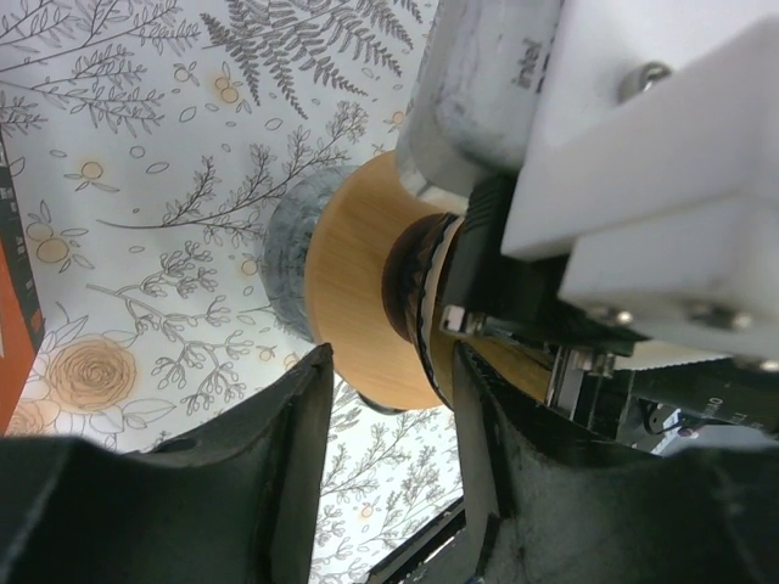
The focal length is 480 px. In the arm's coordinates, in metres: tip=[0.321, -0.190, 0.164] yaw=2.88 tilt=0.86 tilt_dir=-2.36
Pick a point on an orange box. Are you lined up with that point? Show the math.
Orange box: pixel (20, 307)
Where the gripper would land if lowered vertically: (329, 327)
Offset right in the image ≈ -0.107 m
Offset up in the image ≈ 0.009 m
Image right, in the arm's axes = (cos(yaw), sin(yaw)) = (cos(2.88), sin(2.88)) = (-0.966, 0.259)
Image up, in the arm's axes = (-sin(yaw), cos(yaw)) = (-0.259, -0.966)
Move = offset right × image right + offset up × image up = -0.107 × (-0.966, 0.259) + 0.009 × (-0.259, -0.966) = (0.101, -0.036) m
Goal = tip + move = (0.321, -0.190) + (0.101, -0.036) = (0.422, -0.226) m
Distance to move = √(0.101² + (-0.036)²) = 0.107 m
Lined up (within 0.02 m)? 0.107 ≥ 0.02, so no
